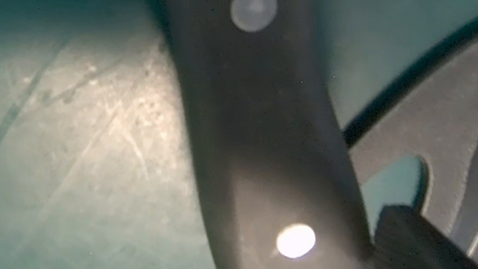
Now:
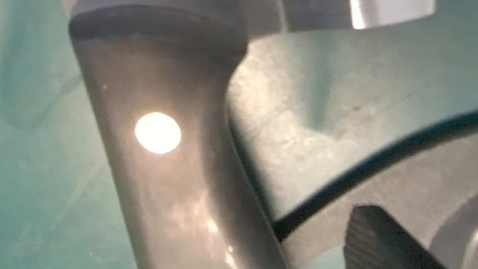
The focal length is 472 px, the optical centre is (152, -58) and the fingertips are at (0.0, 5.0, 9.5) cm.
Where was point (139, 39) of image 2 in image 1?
out of view
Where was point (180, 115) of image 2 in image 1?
out of view
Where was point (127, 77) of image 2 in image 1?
out of view
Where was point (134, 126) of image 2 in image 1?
[227, 0]
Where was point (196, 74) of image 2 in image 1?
out of view
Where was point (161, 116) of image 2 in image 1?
out of view
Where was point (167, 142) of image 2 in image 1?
[262, 18]
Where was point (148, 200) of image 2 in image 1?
[233, 94]
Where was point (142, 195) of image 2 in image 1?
[228, 87]
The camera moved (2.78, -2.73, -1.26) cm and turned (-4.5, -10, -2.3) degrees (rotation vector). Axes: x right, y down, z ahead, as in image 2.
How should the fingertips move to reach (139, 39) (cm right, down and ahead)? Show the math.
Match in image 1: out of view, so can't triangulate
Depth ≈ 8.0 cm
Right of the camera = (x - centre x) · depth / focal length = (139 - 152) · 8.0 / 472 = -0.2 cm
Down from the camera = (y - centre y) · depth / focal length = (39 - (-58)) · 8.0 / 472 = 1.6 cm
Offset = (right, down, depth) - fingertips = (-0.2, 1.6, 8.0) - (0.0, 5.0, 9.5) = (-0.2, -3.4, -1.5) cm
Is that point where the fingertips would close? no
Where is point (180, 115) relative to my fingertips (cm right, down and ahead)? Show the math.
Match in image 1: out of view, so can't triangulate
Depth ≈ 8.3 cm
Right of the camera ≈ 0.5 cm
Down from the camera ≈ 2.8 cm
Offset = (right, down, depth) - fingertips = (0.5, 2.8, 8.3) - (0.0, 5.0, 9.5) = (0.5, -2.2, -1.2) cm
Is that point where the fingertips would close? no
